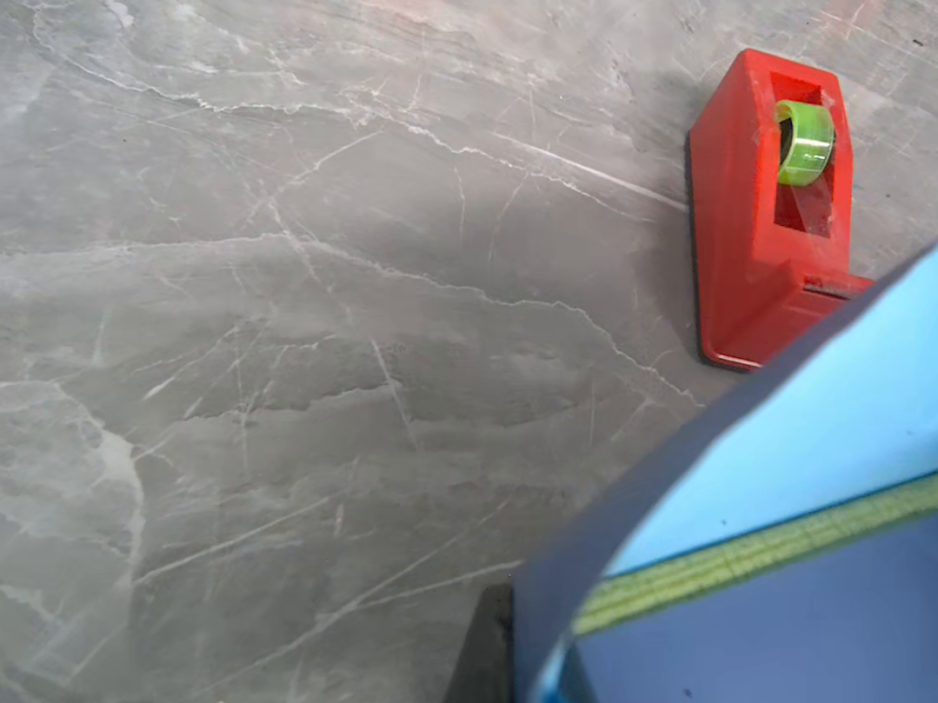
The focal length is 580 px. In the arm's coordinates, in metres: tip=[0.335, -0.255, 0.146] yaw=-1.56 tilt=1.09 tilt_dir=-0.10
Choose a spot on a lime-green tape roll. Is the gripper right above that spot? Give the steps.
Lime-green tape roll: pixel (808, 124)
Spot straight below the gripper: (430, 676)
Offset right in the image ≈ 0.155 m
Offset up in the image ≈ 0.207 m
Image right, in the arm's axes = (cos(yaw), sin(yaw)) = (cos(-1.56), sin(-1.56)) = (0.011, -1.000)
Image up, in the arm's axes = (-sin(yaw), cos(yaw)) = (1.000, 0.011)
Move = offset right · image right + offset up · image up = 0.155 · (0.011, -1.000) + 0.207 · (1.000, 0.011) = (0.209, -0.153) m
New position = tip + move = (0.335, -0.255) + (0.209, -0.153) = (0.544, -0.408) m
Length of the move = √(0.209² + (-0.153)²) = 0.259 m
Lined up (within 0.02 m)? 0.259 ≥ 0.02, so no
